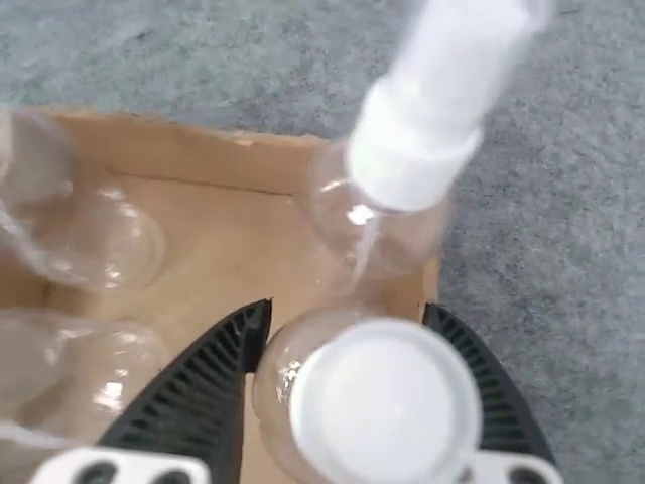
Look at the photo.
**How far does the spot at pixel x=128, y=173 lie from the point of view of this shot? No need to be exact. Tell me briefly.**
The camera is 0.25 meters from the spot at pixel x=128, y=173.

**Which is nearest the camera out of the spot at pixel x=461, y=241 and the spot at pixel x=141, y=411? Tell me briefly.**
The spot at pixel x=141, y=411 is nearer.

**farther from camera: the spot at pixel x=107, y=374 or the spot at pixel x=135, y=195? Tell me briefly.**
I'd go with the spot at pixel x=135, y=195.

